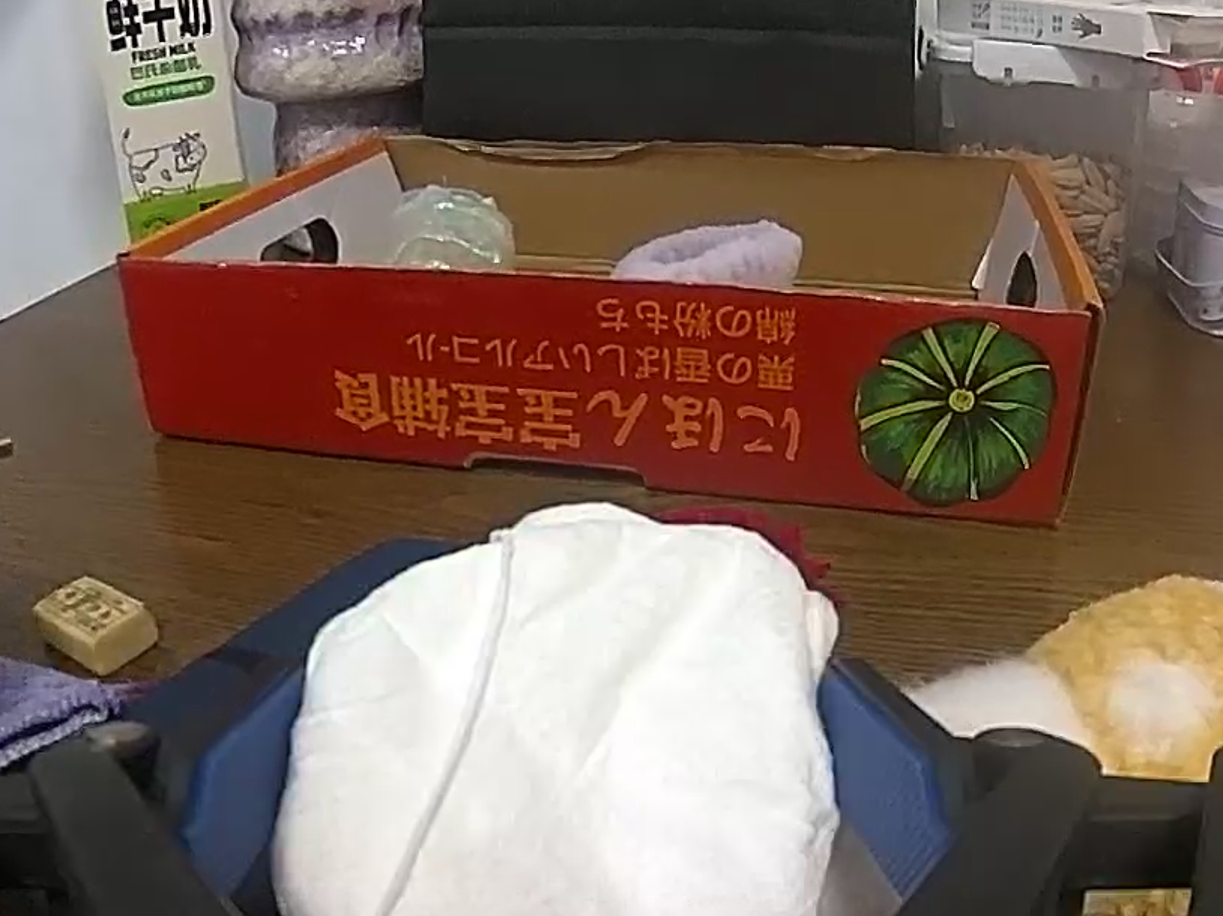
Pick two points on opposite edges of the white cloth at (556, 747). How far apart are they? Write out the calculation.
True size ≈ 6.0 cm
Endpoints: (291, 752), (825, 743)
Size in the image = sqrt((825 - 291)^2 + (752 - 743)^2) = 534 px
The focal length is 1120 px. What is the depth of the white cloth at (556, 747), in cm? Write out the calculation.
Depth = focal length * true size / size in the image = 1120 * 6.0 / 534 = 12.6 cm
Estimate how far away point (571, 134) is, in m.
0.557
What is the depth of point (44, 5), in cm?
75.5
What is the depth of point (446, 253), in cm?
46.1
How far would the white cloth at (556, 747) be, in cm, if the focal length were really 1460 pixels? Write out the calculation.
Depth = focal length * true size / size in the image = 1460 * 6.0 / 534 = 16.4 cm
